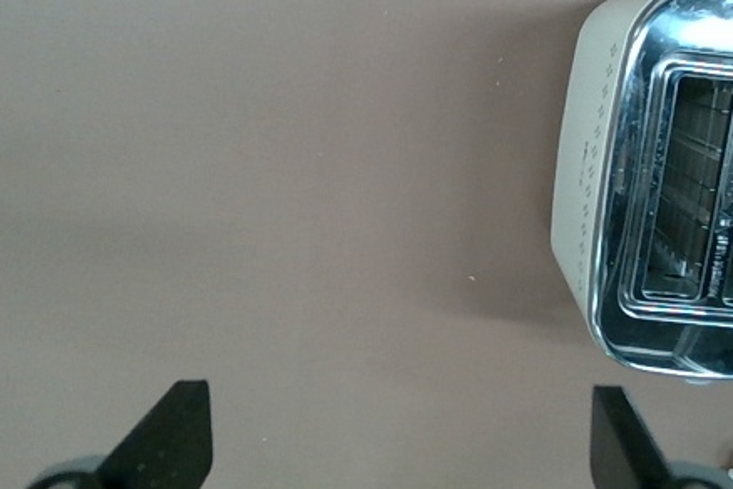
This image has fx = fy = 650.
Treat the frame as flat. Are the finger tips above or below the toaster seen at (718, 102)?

below

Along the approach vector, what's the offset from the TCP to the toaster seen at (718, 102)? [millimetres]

248

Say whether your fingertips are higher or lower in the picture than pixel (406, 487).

higher

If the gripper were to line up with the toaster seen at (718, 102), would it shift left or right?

right

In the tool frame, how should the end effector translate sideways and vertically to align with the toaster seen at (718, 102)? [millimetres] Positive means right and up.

(182, 69)

